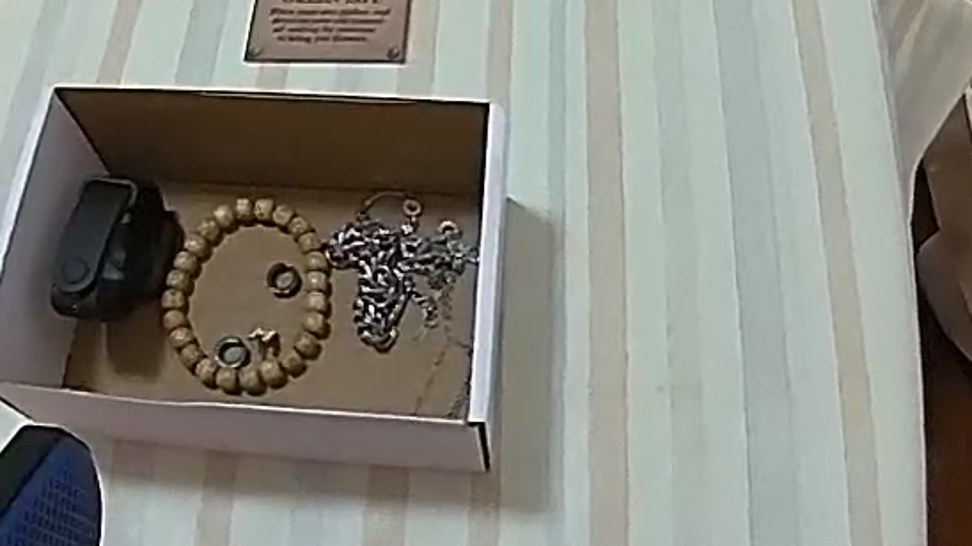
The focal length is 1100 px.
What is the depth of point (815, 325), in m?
0.426
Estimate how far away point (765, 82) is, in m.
0.487
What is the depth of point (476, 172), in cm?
43.3
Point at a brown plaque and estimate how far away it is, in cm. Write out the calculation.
Pixel: (327, 18)
Edges: (249, 19), (408, 19)
Size in pixels = 408 − 249 = 159 px
True size ≈ 7.6 cm
Distance = focal length × true size / size in pixels = 1100 × 7.6 / 159 = 52.6 cm
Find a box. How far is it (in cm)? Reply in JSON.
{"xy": [261, 426], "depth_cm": 35.1}
